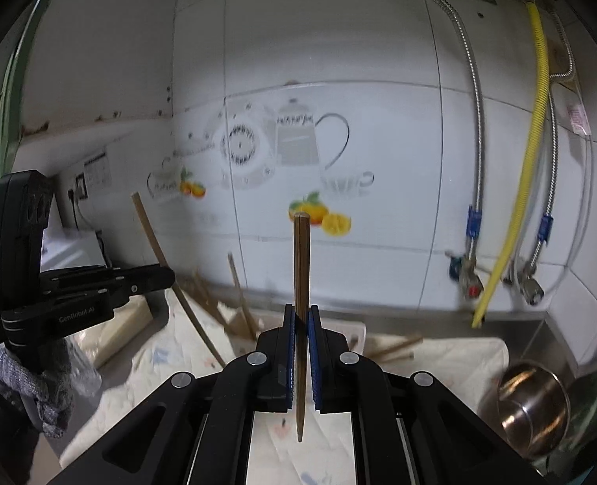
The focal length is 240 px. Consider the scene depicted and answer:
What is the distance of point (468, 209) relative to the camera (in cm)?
27.8

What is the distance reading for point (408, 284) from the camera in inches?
14.67

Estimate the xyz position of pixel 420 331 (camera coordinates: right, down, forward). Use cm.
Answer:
(21.5, 15.5, 36.9)

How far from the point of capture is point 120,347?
43.2cm

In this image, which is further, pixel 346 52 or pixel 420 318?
pixel 420 318

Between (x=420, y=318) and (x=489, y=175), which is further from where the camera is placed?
(x=420, y=318)

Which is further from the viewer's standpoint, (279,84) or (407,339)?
(407,339)

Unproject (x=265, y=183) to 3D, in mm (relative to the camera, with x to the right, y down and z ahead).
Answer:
(-52, -95, 378)

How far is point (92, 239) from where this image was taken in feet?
1.54

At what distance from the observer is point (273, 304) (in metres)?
0.44

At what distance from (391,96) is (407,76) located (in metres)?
0.04

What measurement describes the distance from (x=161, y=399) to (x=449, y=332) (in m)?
0.45

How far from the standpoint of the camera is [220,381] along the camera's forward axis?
0.209 ft

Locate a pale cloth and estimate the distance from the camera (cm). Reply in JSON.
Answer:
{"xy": [173, 360], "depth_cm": 40.9}

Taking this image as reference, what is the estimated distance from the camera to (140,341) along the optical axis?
0.47m

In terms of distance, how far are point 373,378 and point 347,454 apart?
31.8cm

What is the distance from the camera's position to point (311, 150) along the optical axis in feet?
1.10

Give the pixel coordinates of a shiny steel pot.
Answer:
[534, 408]

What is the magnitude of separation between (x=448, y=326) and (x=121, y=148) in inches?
31.10
